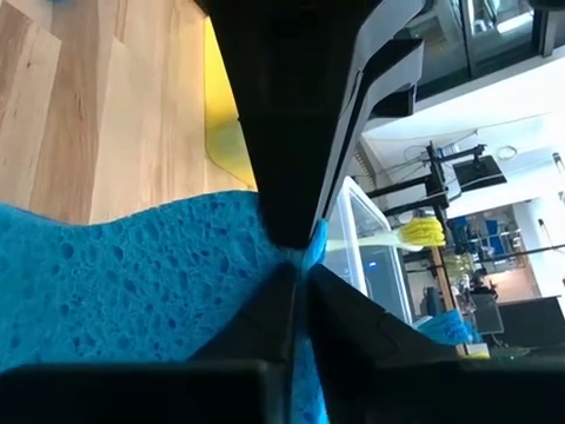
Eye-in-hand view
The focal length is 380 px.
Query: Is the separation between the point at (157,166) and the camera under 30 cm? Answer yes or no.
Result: No.
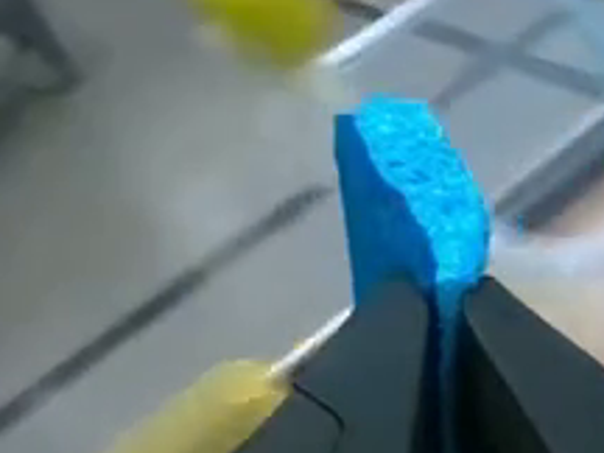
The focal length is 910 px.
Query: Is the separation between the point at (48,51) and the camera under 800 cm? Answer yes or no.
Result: Yes.
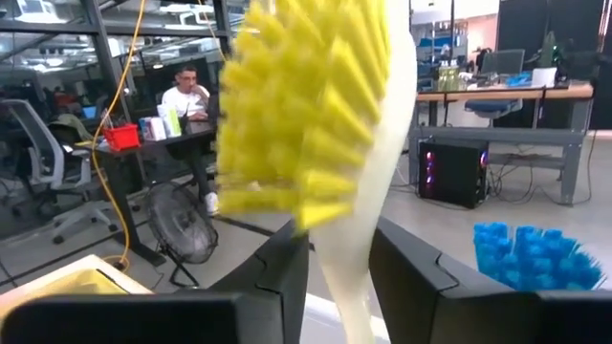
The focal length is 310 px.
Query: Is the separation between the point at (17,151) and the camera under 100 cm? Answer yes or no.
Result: No.
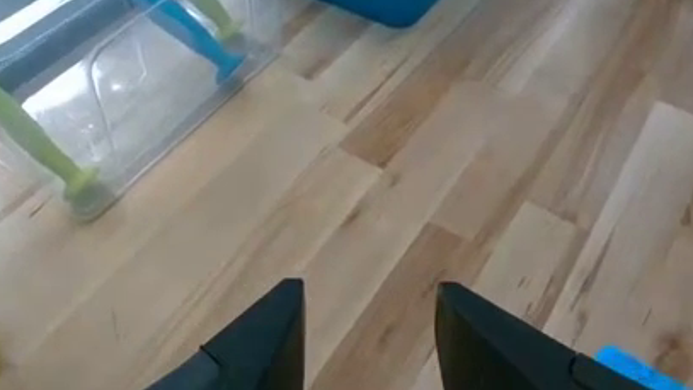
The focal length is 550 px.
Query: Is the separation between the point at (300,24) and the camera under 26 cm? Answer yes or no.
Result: No.
